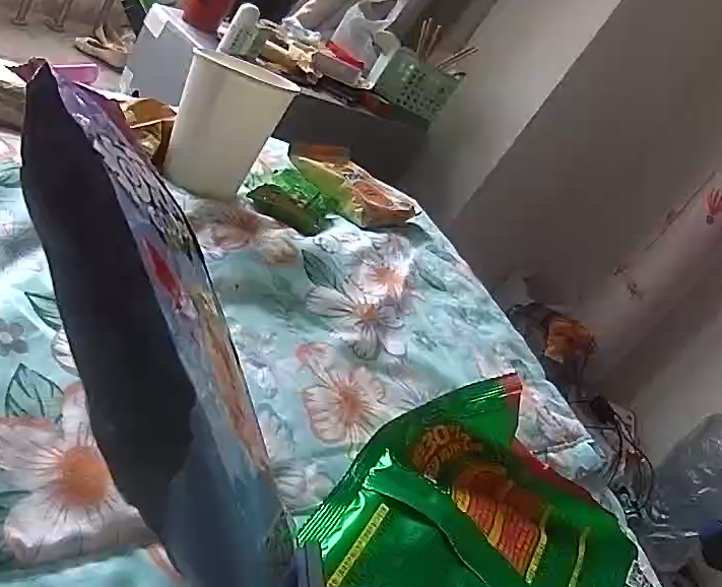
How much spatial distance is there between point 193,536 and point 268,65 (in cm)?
116.9

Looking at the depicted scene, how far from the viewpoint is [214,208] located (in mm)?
375

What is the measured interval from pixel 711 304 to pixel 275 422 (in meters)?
1.697

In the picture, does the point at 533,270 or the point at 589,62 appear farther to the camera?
the point at 533,270

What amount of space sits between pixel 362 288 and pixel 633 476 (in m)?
1.395

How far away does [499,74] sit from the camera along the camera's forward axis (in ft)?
4.654

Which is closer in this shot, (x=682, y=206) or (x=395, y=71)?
(x=395, y=71)

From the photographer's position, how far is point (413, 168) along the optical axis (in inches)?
61.62

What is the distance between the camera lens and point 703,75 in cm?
160.4

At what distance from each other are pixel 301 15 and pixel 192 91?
3.685ft

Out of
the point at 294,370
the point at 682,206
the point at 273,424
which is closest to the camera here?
the point at 273,424

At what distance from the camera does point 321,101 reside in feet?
3.726

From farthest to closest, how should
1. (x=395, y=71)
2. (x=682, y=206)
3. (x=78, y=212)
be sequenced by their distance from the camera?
(x=682, y=206)
(x=395, y=71)
(x=78, y=212)

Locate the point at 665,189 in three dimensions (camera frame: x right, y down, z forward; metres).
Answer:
(0.916, -0.344, 1.712)

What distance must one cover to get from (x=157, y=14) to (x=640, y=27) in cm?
107.5

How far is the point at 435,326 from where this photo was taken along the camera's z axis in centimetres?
42.1

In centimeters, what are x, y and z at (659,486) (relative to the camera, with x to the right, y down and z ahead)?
(80.0, 46.8, 145.4)

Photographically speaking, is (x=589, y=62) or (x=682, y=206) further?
(x=682, y=206)

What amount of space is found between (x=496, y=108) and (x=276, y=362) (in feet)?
4.176

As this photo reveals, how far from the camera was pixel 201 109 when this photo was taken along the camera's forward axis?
0.359m

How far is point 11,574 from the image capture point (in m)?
0.154

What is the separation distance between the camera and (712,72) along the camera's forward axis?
5.256 ft

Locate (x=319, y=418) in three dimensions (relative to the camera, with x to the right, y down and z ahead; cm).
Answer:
(-1.9, 5.9, 28.8)
